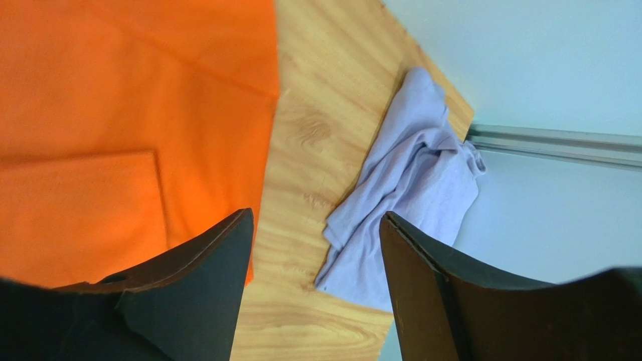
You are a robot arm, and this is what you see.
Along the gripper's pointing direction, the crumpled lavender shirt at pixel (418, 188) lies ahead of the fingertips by 0.122 m.
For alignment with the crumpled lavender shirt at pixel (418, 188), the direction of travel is right.
